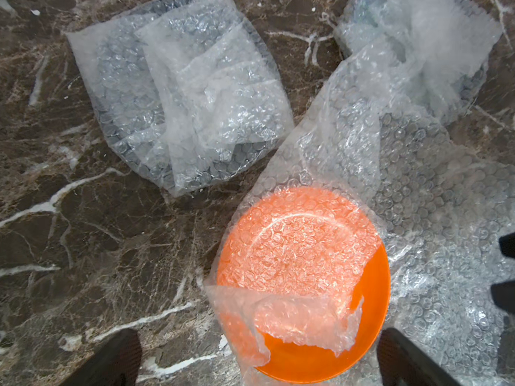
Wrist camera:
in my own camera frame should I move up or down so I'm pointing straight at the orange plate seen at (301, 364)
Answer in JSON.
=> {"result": "down"}
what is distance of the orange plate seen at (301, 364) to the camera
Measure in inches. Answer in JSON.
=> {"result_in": 8}
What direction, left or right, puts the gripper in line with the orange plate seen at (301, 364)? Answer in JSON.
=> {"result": "right"}
